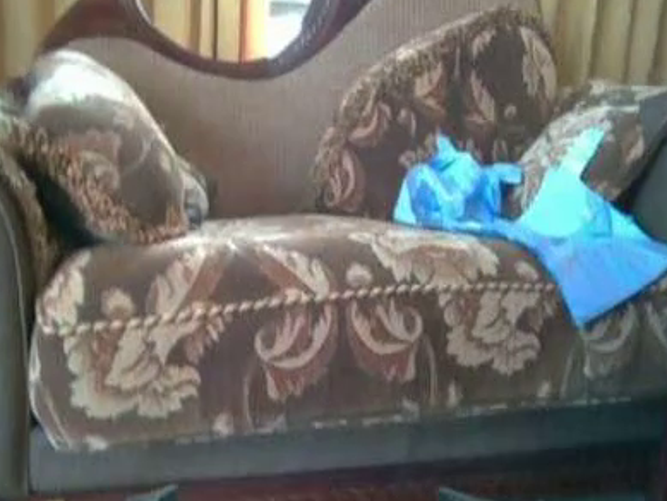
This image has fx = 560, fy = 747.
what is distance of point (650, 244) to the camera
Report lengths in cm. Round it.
125 cm
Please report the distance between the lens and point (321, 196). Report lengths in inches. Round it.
61 in
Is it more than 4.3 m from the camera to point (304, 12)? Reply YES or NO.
NO
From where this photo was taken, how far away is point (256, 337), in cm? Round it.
86 cm
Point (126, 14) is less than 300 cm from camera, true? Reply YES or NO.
YES
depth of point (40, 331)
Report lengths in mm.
770 mm
